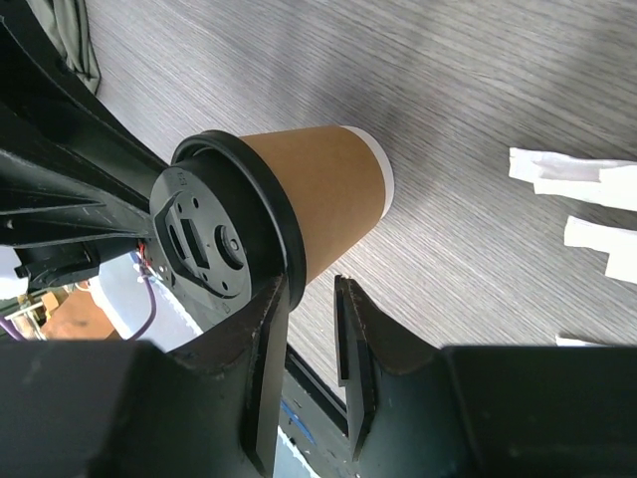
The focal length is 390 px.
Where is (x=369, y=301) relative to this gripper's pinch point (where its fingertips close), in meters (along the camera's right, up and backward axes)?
(0.017, 0.000, 0.035)

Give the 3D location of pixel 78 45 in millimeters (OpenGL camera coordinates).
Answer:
(-261, 208, -415)

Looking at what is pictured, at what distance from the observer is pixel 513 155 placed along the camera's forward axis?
6.34 inches

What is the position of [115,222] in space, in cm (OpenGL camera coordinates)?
(-10.3, 0.8, -19.6)

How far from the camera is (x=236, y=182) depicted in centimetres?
14.6

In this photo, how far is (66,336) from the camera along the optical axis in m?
1.357

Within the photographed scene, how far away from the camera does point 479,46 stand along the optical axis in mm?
156

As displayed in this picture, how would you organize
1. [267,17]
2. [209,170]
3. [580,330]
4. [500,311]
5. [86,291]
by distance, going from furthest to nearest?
1. [86,291]
2. [267,17]
3. [500,311]
4. [580,330]
5. [209,170]

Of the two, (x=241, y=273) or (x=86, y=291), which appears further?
(x=86, y=291)

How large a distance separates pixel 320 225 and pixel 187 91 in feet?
0.750

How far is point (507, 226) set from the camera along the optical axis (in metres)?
0.178

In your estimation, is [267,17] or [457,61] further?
[267,17]

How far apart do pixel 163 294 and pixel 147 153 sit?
0.420 metres

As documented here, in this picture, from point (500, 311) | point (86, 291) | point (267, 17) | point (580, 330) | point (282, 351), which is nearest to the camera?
point (282, 351)

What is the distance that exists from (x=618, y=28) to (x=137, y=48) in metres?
0.365

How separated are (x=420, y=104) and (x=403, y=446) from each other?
0.163m

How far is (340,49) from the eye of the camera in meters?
0.203

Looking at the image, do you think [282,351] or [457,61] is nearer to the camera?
[282,351]

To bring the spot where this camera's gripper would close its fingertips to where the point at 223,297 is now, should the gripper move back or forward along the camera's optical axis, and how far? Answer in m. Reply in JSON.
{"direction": "forward", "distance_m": 0.022}

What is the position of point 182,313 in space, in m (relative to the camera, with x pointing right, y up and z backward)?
(-0.194, -0.105, -0.548)

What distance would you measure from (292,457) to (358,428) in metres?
0.451

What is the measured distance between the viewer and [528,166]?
0.158 metres

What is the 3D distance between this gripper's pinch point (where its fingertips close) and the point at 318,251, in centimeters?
1.9

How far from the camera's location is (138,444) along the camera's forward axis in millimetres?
36

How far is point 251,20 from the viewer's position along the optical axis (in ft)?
0.789

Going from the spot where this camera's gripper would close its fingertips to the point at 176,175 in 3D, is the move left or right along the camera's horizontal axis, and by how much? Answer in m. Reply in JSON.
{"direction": "left", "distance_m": 0.055}

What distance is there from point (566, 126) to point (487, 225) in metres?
0.054
